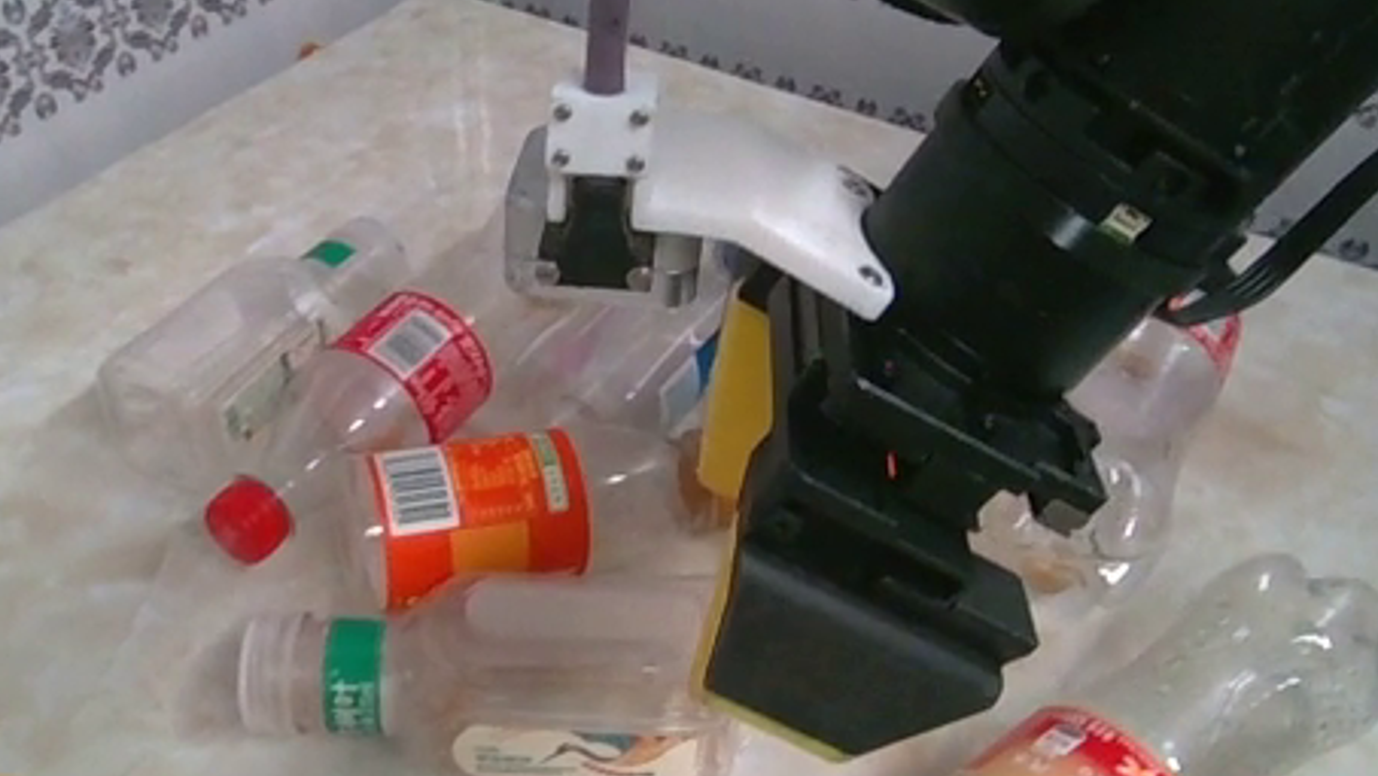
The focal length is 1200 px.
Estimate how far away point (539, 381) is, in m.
0.541
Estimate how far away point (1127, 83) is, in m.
0.201
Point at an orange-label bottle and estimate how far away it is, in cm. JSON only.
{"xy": [466, 515], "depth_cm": 42.3}
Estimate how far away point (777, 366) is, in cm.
24.4
